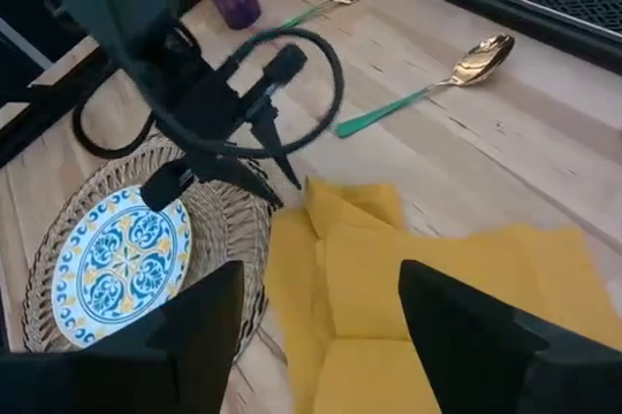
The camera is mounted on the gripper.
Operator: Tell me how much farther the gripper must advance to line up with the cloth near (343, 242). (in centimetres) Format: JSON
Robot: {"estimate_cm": 24.2}
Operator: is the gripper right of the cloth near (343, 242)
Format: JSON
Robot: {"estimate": false}
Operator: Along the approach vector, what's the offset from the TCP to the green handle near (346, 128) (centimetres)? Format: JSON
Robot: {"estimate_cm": 35.1}
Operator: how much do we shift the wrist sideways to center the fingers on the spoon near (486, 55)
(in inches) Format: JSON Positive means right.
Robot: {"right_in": 7.8}
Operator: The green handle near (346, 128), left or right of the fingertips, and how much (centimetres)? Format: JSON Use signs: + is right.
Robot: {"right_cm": 6.1}
